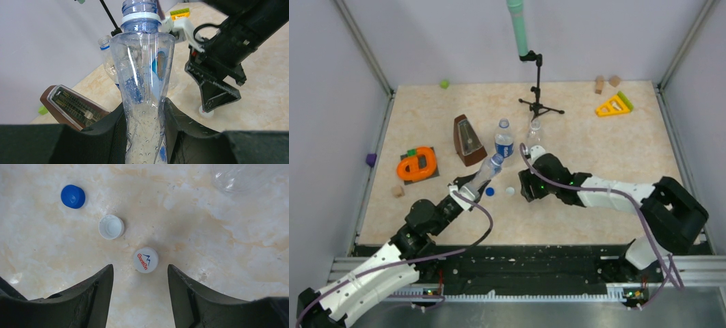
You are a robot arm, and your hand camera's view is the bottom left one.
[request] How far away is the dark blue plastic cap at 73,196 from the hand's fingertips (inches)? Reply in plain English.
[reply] Distance is 5 inches.
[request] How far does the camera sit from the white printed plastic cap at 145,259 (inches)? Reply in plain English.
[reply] Looks like 7 inches.
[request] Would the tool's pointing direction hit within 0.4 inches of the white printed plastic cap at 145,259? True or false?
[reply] False
